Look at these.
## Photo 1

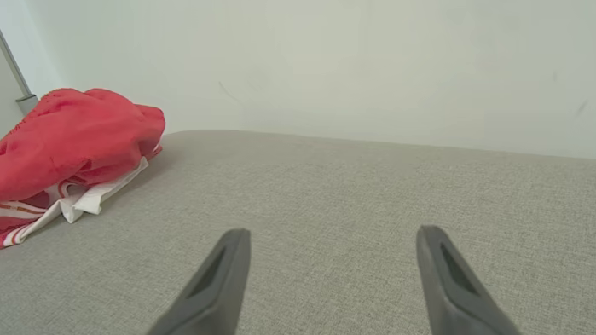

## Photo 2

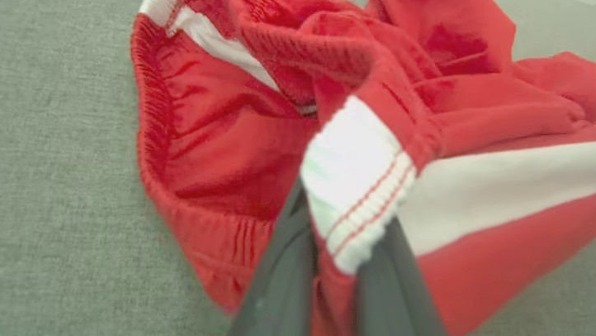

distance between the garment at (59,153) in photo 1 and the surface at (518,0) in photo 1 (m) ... 0.516
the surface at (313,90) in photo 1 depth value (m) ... 0.712
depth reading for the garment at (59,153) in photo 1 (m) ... 0.419
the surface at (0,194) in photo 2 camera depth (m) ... 0.151
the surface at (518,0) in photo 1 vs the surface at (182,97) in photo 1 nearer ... surface at (518,0) in photo 1
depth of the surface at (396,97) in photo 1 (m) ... 0.628
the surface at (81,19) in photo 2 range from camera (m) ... 0.207
